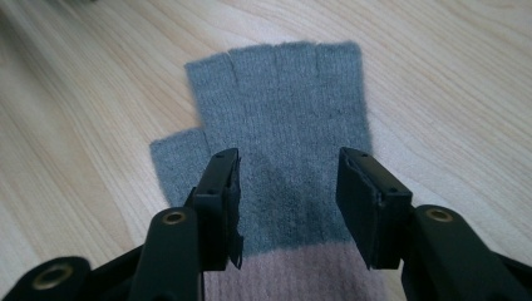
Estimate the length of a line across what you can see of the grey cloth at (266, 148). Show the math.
Real size: about 11.0 cm
Edges: (153, 161), (369, 137)
Size in pixels = sqrt((369 - 153)^2 + (161 - 137)^2) = 217 px
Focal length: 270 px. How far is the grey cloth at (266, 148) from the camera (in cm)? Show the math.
Depth = focal length * real size / size in pixels = 270 * 11.0 / 217 = 13.7 cm
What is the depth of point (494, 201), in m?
0.13
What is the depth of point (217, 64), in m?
0.15
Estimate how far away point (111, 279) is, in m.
0.06
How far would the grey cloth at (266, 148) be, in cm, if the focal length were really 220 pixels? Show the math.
Depth = focal length * real size / size in pixels = 220 * 11.0 / 217 = 11.2 cm
